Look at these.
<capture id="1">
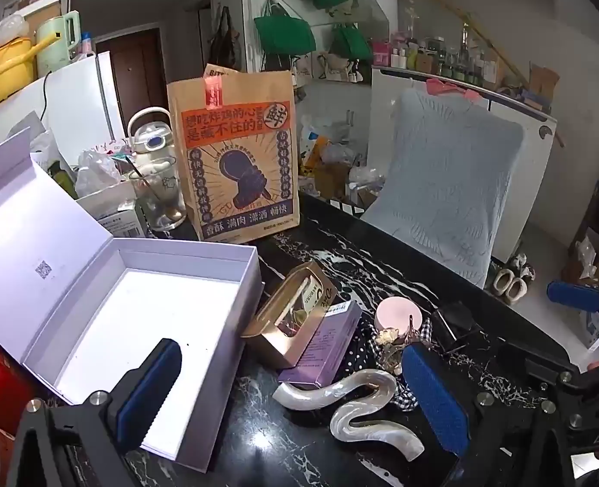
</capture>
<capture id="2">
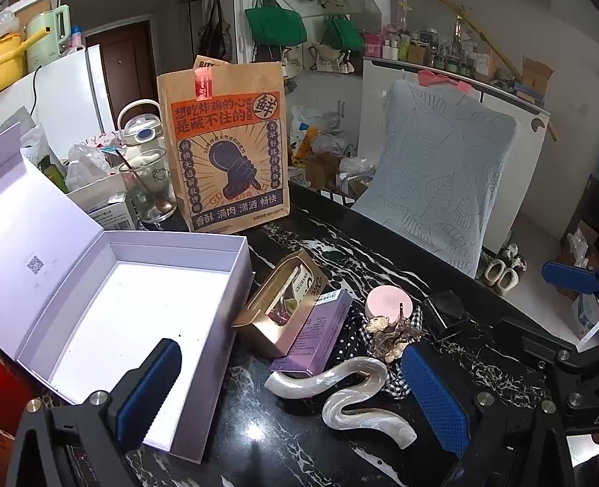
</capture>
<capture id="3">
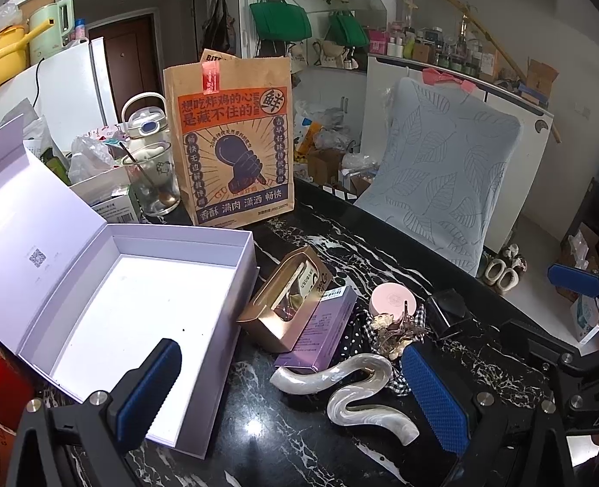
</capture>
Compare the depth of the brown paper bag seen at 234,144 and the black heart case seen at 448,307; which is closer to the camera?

black heart case

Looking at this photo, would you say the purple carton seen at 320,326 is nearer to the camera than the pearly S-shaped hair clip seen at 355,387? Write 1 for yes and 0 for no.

0

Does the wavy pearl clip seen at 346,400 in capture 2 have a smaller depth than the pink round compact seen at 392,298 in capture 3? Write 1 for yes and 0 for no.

1

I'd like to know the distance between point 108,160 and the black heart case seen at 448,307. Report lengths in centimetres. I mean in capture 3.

56.3

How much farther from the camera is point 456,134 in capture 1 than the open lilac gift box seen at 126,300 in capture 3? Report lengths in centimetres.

41.3

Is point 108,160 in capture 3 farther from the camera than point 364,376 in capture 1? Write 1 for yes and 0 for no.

1

